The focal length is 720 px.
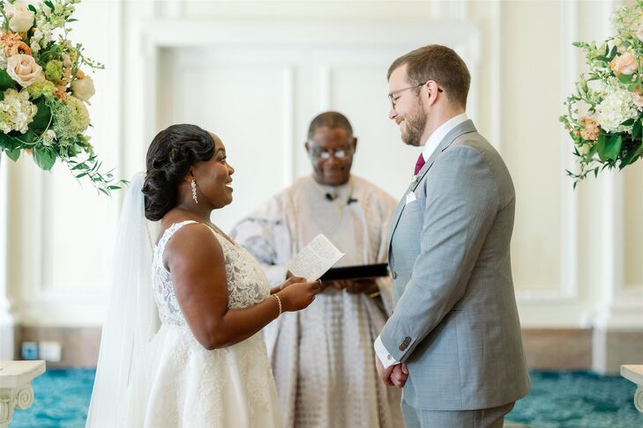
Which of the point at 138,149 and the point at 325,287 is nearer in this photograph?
the point at 325,287

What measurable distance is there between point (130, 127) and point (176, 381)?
3742 mm

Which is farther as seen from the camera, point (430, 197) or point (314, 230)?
point (314, 230)

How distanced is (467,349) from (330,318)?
1.38 m

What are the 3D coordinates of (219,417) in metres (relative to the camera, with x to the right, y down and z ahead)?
(-0.34, 0.69, 2.42)

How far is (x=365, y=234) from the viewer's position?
3.75 metres

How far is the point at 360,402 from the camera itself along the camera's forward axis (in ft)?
11.8

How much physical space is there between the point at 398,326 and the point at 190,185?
34.0 inches

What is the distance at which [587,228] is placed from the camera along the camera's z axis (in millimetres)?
6008

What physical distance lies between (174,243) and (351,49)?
158 inches

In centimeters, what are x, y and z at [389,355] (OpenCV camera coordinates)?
(23, 48, 243)

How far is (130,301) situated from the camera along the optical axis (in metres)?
2.61

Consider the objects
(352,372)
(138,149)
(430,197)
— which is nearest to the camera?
(430,197)

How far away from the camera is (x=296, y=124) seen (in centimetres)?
603

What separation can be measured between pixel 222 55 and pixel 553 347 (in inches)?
145

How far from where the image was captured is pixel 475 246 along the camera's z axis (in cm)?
229

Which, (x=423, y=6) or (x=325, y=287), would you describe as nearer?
(x=325, y=287)

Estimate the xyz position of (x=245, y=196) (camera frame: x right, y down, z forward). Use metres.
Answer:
(-0.63, -0.14, 5.99)

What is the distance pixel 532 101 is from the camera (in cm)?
598

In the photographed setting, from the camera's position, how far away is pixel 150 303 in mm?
2686

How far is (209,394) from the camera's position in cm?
243

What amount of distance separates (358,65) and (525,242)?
2038 mm

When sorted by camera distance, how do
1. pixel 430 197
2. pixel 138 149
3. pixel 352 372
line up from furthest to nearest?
pixel 138 149 → pixel 352 372 → pixel 430 197
